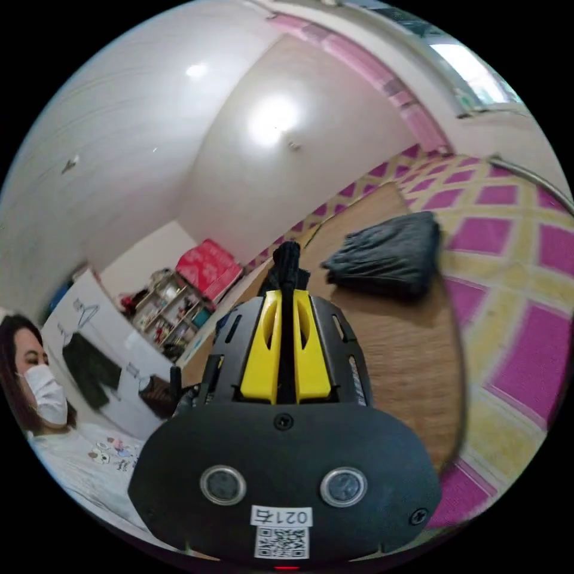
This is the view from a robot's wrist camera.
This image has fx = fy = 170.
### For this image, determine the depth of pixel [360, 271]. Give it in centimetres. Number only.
42.3

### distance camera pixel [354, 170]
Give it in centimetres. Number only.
135.9

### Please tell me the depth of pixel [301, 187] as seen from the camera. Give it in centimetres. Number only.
173.4

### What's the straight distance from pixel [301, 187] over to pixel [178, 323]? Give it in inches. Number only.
110.7

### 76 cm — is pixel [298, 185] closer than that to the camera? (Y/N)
N.

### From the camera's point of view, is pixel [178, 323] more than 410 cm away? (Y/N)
N.

